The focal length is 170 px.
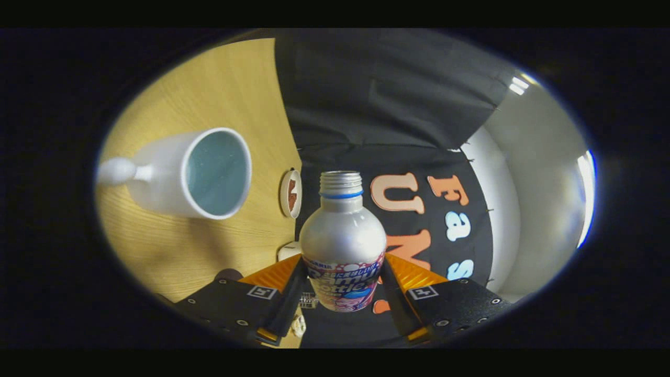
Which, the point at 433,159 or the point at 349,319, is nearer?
the point at 349,319

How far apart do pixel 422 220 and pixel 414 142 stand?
53.2 centimetres

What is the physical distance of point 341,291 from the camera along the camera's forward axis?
4.44 inches

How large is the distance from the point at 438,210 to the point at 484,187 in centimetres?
75.0

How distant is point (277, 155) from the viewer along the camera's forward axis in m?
0.473

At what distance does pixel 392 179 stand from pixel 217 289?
944mm

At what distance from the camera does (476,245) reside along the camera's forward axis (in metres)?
0.786

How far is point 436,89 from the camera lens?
550 millimetres

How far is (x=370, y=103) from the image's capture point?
0.660m

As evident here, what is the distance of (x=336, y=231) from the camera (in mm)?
104

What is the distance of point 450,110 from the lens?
2.175 feet

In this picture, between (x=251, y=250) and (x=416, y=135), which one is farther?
(x=416, y=135)

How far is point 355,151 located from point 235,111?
78.1cm

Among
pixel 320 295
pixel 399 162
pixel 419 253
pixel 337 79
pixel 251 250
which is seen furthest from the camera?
pixel 399 162

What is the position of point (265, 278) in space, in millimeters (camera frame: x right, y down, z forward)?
(-51, 64, 95)

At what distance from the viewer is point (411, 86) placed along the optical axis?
21.81 inches

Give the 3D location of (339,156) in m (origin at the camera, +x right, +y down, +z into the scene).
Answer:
(-0.001, -0.251, 0.936)

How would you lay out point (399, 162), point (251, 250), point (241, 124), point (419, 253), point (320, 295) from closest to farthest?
point (320, 295) → point (241, 124) → point (251, 250) → point (419, 253) → point (399, 162)

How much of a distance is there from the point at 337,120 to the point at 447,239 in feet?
3.054

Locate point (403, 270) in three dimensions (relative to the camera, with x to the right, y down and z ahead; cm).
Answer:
(4.6, 6.2, 10.6)

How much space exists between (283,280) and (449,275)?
3.312 ft

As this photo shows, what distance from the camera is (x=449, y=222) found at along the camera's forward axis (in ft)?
2.749

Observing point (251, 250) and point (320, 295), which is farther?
point (251, 250)
